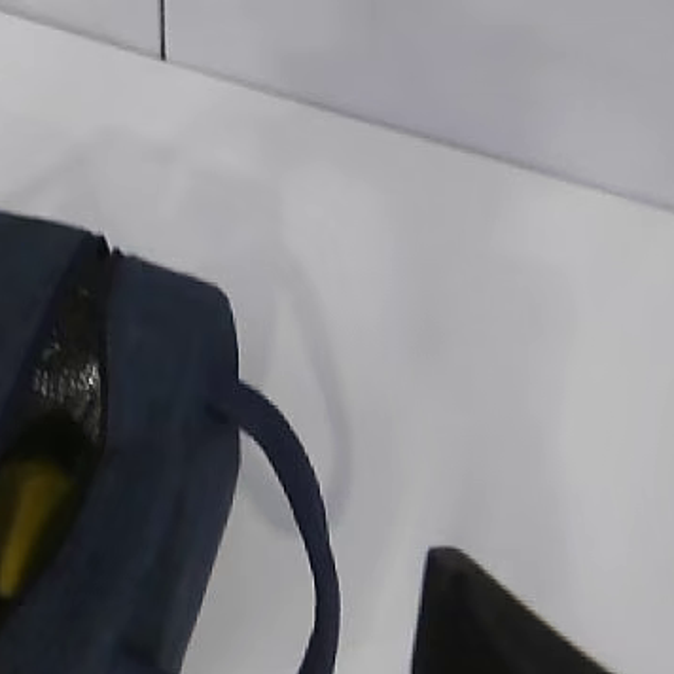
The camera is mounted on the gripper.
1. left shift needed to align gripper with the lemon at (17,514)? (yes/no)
Yes
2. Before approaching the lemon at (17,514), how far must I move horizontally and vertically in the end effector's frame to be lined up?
Left by 3.0 inches, down by 5.4 inches
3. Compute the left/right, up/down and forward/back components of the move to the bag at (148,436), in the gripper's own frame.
Left by 0.5 inches, down by 2.6 inches, forward by 7.5 inches
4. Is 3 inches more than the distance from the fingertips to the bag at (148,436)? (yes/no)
No
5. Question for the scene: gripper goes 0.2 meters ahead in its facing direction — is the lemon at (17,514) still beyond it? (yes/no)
Yes
